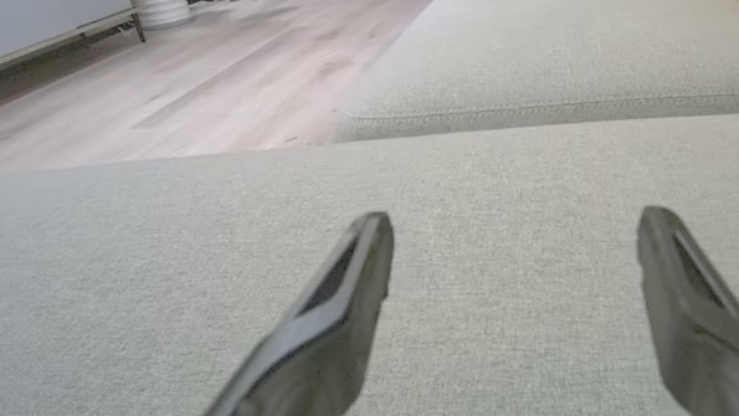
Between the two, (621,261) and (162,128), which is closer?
(621,261)

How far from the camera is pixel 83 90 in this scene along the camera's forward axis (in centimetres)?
254.4

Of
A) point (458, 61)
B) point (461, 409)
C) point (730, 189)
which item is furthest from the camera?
point (458, 61)

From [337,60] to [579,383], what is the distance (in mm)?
2163

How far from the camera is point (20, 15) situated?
2552 millimetres

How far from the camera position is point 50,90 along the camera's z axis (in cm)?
262.9

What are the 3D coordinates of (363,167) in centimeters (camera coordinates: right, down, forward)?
(-0.3, -2.9, 44.6)

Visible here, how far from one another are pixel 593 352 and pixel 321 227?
180 mm

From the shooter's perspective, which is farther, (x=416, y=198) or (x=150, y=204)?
(x=150, y=204)

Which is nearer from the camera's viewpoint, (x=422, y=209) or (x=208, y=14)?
(x=422, y=209)

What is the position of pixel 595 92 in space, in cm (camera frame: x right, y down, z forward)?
(23.2, -12.0, 60.0)

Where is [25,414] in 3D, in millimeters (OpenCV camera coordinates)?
(-141, 86, 292)

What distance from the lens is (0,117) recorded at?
237.2cm

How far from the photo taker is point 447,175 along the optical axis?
39.7 centimetres

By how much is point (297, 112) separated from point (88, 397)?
5.263 feet

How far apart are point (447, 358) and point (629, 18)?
64.2 centimetres

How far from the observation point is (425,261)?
1.027ft

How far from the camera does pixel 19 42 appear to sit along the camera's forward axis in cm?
255.3

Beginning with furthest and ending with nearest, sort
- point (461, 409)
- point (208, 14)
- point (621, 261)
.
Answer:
point (208, 14) → point (621, 261) → point (461, 409)

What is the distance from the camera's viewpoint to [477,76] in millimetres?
674

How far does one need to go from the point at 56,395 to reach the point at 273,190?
0.18 meters

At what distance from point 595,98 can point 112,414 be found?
0.50 m

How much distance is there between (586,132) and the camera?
1.452ft
